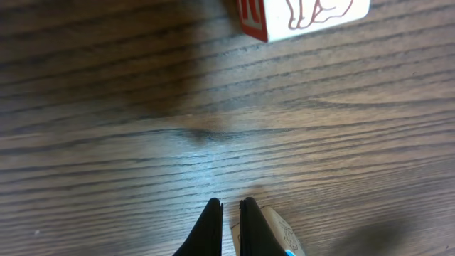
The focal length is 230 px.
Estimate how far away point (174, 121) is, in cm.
10.3
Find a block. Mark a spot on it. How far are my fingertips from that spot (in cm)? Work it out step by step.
Where the fingertips would meet: at (225, 210), depth ≈ 9.5 cm
Block: at (277, 20), depth ≈ 6.1 cm
Ahead = object depth − fingertip depth = 6.1 − 9.5 = -3.4 cm
Right of the fingertips ≈ 1.4 cm
Down from the fingertips ≈ -6.2 cm
Total distance = √(ahead² + right² + down²) = √((-3.4)² + 1.4² + (-6.2)²) = 7.2 cm
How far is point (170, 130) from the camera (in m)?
0.10
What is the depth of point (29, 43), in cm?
7.9
